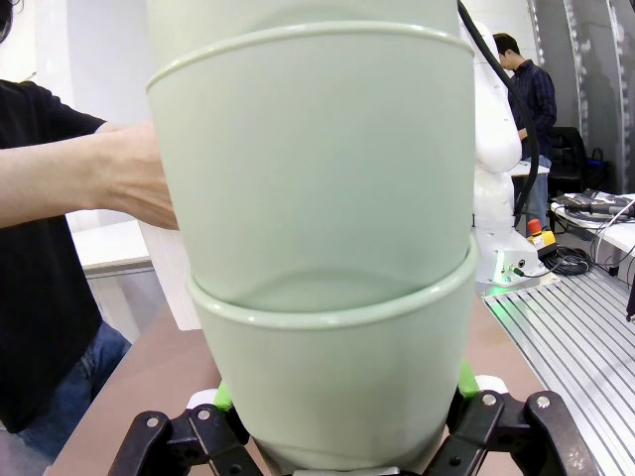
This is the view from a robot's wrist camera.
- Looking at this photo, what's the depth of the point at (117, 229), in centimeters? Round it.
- 139 cm.
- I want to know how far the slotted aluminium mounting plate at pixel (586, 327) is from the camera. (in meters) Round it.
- 0.60 m.
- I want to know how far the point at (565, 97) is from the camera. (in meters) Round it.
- 2.83 m.
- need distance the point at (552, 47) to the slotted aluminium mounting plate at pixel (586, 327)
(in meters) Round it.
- 3.64 m.
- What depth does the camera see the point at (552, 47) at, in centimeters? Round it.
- 279 cm.
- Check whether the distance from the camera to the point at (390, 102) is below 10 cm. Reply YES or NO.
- YES.
